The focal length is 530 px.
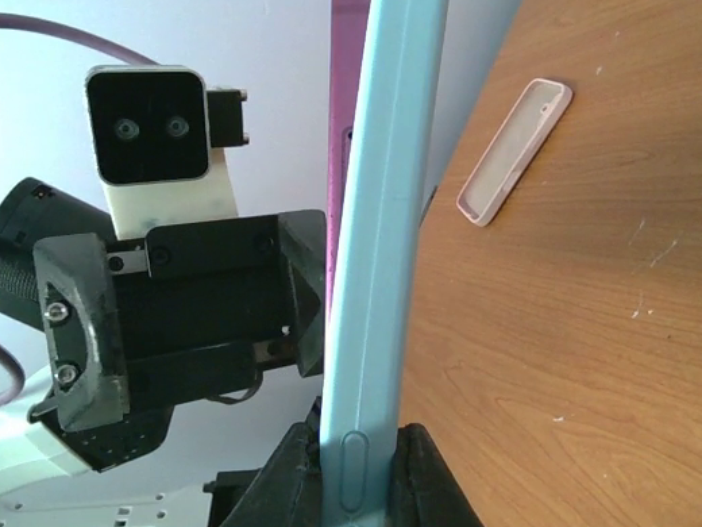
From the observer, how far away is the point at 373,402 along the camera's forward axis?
75 millimetres

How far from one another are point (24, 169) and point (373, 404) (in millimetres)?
676

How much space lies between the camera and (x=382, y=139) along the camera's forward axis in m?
0.072

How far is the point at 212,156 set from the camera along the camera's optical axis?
21.5 cm

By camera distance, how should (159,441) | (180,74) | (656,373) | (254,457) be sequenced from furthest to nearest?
1. (254,457)
2. (159,441)
3. (656,373)
4. (180,74)

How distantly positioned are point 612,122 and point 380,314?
1.360 feet

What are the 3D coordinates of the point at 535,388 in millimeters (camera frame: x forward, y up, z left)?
(375, -89, -131)

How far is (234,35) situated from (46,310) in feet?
1.867

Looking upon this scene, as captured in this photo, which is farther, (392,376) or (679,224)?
(679,224)

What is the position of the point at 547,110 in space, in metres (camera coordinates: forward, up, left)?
(0.501, 0.146, -0.187)

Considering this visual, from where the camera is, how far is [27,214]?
0.251m

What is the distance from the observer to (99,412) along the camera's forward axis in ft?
0.545

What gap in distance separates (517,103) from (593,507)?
0.394 meters

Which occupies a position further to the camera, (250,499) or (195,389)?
(195,389)

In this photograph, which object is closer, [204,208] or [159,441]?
[204,208]

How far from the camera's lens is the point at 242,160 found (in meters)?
0.681

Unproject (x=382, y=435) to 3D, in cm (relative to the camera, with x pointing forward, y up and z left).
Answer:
(7.6, -2.5, -0.5)

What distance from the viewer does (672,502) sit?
25.7 cm

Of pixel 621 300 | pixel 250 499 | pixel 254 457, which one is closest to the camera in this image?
pixel 250 499

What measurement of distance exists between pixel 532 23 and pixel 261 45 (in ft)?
1.087

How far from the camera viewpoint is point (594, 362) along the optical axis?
13.22 inches

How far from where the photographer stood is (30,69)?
1.972ft

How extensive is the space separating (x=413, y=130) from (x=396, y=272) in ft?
0.065
